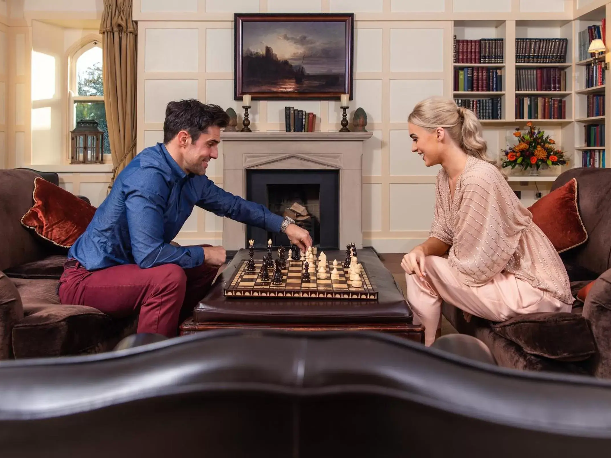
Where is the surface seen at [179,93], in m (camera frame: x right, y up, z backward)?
(-1.33, 1.43, -6.24)

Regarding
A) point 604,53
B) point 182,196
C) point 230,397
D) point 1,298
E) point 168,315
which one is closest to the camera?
point 230,397

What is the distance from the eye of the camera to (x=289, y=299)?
229 cm

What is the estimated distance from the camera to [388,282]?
2.64 meters

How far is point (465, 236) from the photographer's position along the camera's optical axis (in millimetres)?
2319

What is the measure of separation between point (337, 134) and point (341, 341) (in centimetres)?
560

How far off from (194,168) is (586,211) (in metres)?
2.04

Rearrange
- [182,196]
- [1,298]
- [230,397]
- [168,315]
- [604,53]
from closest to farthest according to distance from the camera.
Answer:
1. [230,397]
2. [1,298]
3. [168,315]
4. [182,196]
5. [604,53]

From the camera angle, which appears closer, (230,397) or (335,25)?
(230,397)

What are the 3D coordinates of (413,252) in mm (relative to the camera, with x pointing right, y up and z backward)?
(446, -96, -2458)

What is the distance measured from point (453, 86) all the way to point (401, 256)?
1906 millimetres

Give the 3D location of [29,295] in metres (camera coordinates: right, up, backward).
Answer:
(-1.15, -0.28, -2.45)

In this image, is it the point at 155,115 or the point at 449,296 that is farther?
the point at 155,115

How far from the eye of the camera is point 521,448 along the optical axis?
0.43 m

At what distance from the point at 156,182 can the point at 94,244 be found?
37cm

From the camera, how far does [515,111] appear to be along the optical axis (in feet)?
21.0

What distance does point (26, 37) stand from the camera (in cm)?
649

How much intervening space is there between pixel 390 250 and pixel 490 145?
5.47ft

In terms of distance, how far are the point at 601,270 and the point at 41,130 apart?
5962 millimetres

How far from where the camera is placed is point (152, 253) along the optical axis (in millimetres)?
2329

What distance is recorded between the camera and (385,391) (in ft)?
1.38

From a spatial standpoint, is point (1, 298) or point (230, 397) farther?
point (1, 298)

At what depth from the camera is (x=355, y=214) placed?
20.0 ft
